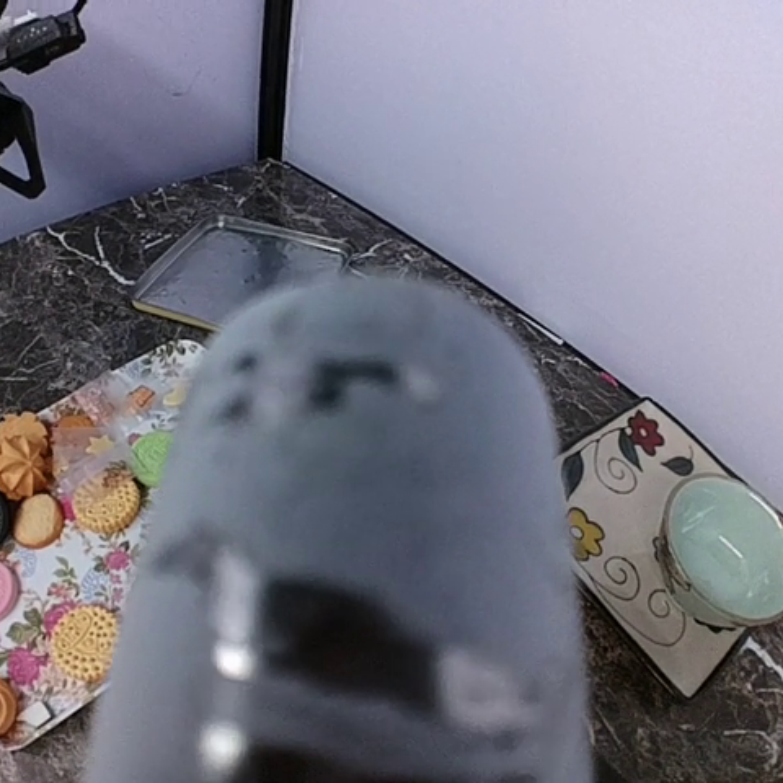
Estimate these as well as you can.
<question>After spinning the image a half circle, would the green cookie lie left or right of centre?</question>
<answer>Right.</answer>
<question>Is it false that the green cookie sits left of the photo's centre?</question>
<answer>No.</answer>
